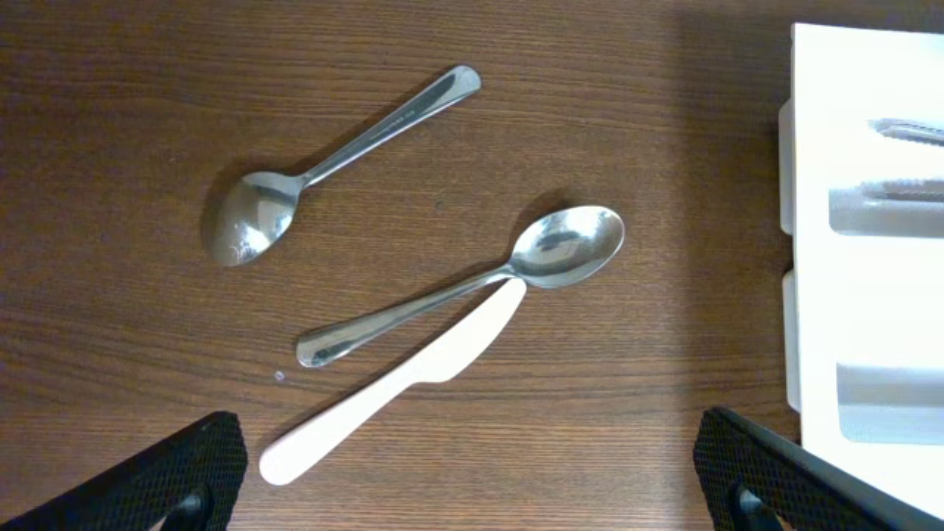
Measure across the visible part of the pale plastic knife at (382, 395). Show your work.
Physical size ≈ 17.1 cm
Opposite edges: (265, 477), (520, 301)
Size in pixels = √((520 − 265)² + (477 − 301)²) = 310 px
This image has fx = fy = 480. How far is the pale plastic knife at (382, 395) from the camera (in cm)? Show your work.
Depth = focal length × physical size ÷ size in pixels = 480 × 17.1 ÷ 310 = 26.5 cm
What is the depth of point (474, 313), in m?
0.27
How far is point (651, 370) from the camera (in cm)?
27.7
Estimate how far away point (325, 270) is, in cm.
27.5
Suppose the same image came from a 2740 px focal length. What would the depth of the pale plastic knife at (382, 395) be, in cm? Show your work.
Depth = focal length × physical size ÷ size in pixels = 2740 × 17.1 ÷ 310 = 151.1 cm
